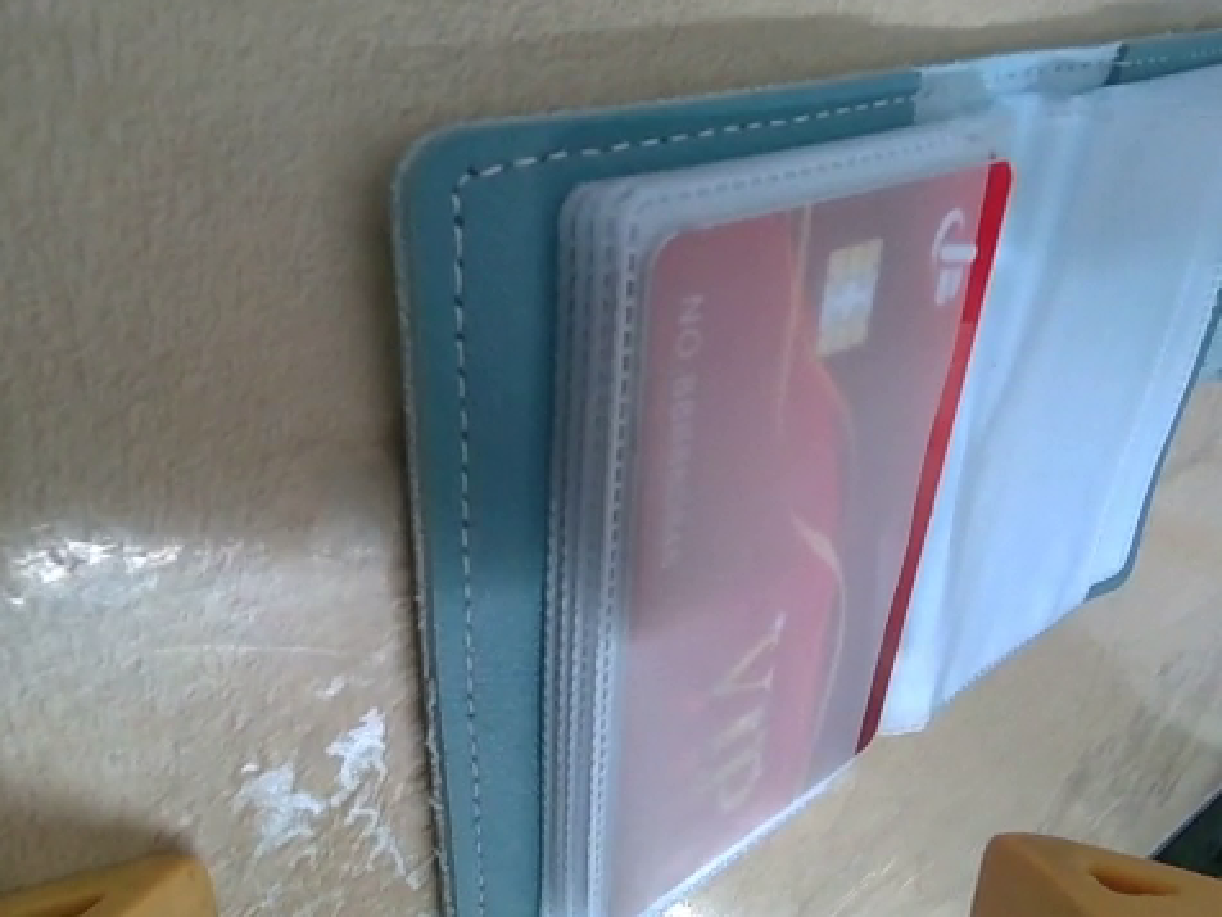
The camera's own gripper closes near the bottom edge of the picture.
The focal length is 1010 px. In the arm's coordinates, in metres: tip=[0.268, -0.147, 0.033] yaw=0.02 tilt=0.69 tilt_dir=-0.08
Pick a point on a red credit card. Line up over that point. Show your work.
Red credit card: pixel (809, 327)
Spot straight below the gripper: (475, 777)
Gap right in the image: about 0.034 m
Gap up in the image: about 0.044 m
Image right, in the arm's axes = (cos(yaw), sin(yaw)) = (cos(0.02), sin(0.02)) = (1.000, 0.020)
Image up, in the arm's axes = (-sin(yaw), cos(yaw)) = (-0.020, 1.000)
Move = gap right * image right + gap up * image up = 0.034 * (1.000, 0.020) + 0.044 * (-0.020, 1.000) = (0.033, 0.045) m
Target = tip + move = (0.268, -0.147) + (0.033, 0.045) = (0.301, -0.102) m
Distance to move = sqrt(0.033^2 + 0.045^2) = 0.056 m
Lined up before moving (within 0.02 m)? 0.056 >= 0.02, so no
